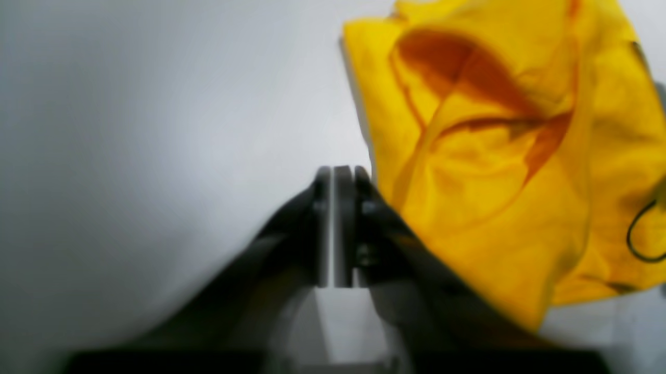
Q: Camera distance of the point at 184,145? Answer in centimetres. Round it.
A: 21cm.
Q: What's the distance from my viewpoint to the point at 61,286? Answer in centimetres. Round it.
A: 19cm.
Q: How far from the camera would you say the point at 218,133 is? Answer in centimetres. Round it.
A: 21cm.
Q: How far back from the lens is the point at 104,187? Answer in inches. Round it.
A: 8in.
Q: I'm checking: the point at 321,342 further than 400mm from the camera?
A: No.
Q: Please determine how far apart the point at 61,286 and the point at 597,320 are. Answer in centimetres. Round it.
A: 36cm.
